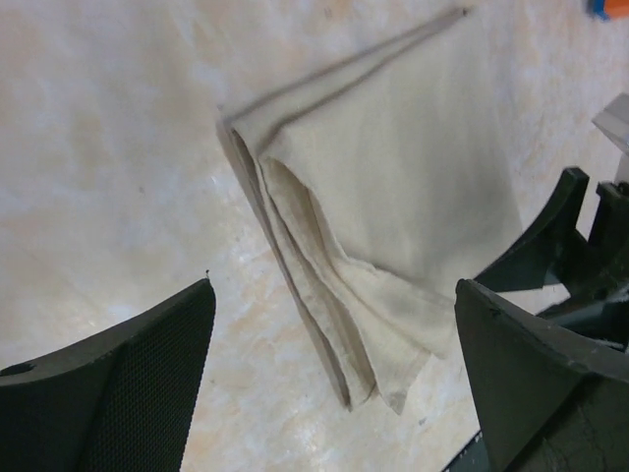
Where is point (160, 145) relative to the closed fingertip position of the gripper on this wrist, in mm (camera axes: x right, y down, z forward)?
(-89, -68, 80)

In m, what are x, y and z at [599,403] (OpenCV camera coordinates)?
(0.046, 0.027, 0.066)

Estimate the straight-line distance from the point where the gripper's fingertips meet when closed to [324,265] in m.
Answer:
0.154

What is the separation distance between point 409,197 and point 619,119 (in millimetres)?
151

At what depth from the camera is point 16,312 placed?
0.202m

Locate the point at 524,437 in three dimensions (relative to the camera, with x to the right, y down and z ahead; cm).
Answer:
(4.7, 4.5, 9.2)

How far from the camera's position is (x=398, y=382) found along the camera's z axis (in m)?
0.351

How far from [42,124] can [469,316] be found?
0.656 ft

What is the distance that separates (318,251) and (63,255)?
0.501 feet

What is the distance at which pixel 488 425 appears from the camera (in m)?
0.113

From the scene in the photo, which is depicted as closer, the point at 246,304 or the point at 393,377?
the point at 246,304

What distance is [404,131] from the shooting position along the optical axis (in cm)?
33.1

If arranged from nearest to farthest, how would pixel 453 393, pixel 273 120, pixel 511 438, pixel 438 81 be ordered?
pixel 511 438 < pixel 273 120 < pixel 438 81 < pixel 453 393

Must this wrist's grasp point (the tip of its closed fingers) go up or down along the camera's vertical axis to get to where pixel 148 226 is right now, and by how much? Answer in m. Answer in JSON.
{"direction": "up", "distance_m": 0.024}

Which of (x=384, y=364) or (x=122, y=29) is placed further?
(x=384, y=364)

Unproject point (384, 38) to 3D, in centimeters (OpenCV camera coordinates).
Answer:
(5.2, -14.4, 30.8)

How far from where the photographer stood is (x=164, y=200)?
234 mm

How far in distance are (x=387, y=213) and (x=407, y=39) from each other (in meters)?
0.134

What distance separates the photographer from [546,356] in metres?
0.082

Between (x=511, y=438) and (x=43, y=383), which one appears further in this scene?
(x=511, y=438)

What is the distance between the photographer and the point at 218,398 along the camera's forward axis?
0.887ft

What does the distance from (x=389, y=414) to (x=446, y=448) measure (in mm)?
115

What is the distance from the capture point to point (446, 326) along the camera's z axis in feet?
1.227

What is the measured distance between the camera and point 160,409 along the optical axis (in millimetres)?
103

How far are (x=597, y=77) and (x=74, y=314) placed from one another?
61.4cm

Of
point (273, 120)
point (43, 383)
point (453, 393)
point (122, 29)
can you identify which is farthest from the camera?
point (453, 393)

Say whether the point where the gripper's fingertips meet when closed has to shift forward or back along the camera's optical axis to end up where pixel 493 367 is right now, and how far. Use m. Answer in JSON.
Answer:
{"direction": "back", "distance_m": 0.040}
